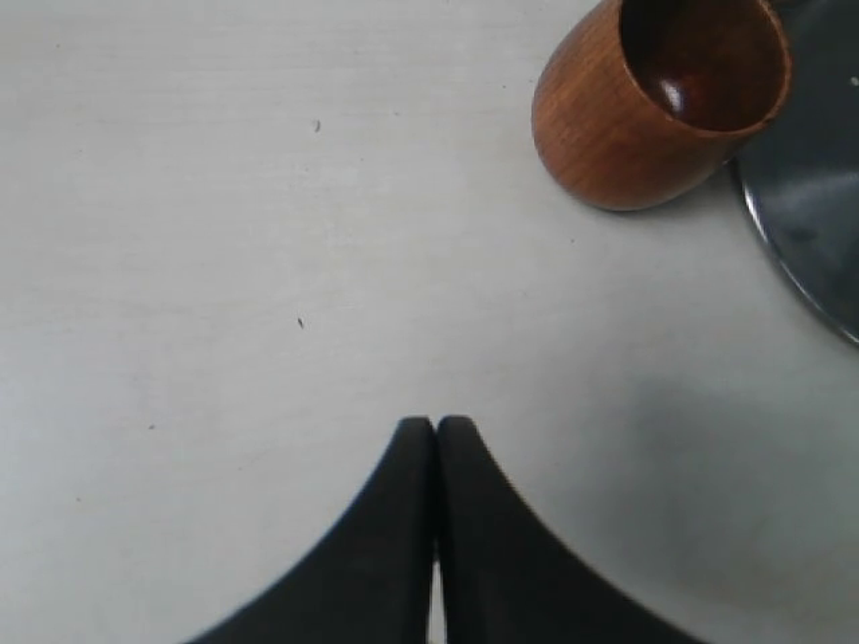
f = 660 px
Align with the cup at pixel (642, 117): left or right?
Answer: Right.
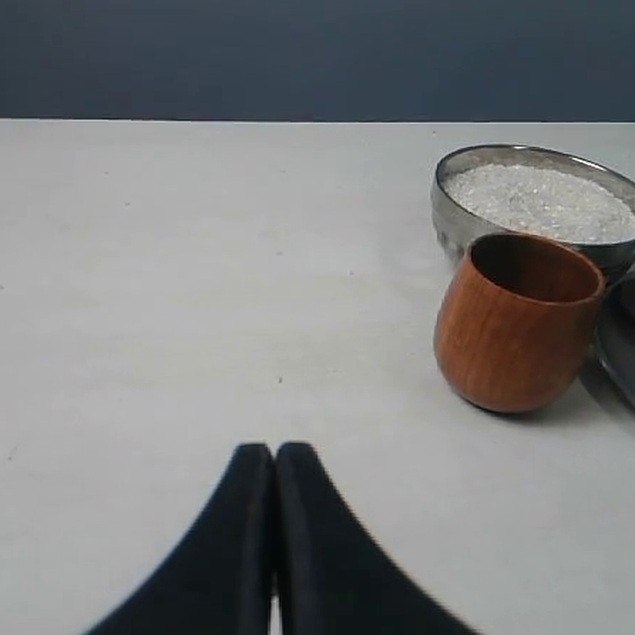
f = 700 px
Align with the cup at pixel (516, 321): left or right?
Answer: Right.
